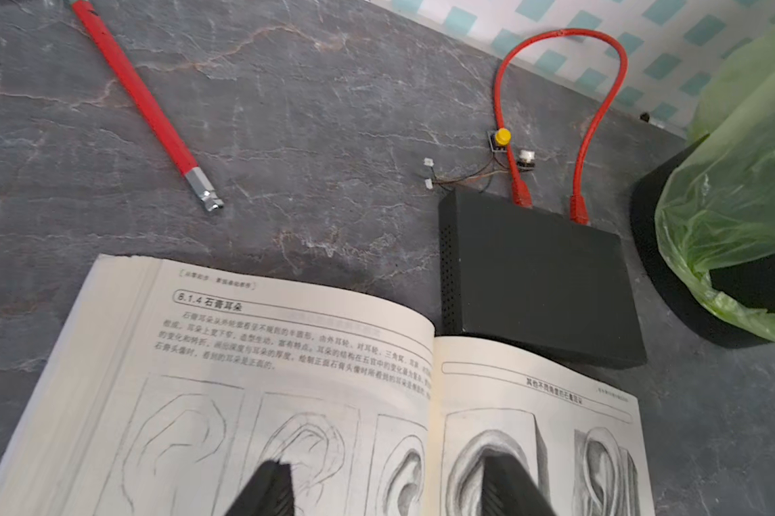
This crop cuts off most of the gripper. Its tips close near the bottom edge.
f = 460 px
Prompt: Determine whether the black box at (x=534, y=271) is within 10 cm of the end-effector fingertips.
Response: No.

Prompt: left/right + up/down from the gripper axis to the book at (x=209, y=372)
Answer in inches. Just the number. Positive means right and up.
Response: -3.3, -2.8

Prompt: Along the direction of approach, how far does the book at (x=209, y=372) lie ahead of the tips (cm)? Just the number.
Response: 10.7

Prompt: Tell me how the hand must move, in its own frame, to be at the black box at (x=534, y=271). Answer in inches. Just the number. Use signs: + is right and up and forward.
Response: 4.4, -3.3, 8.6

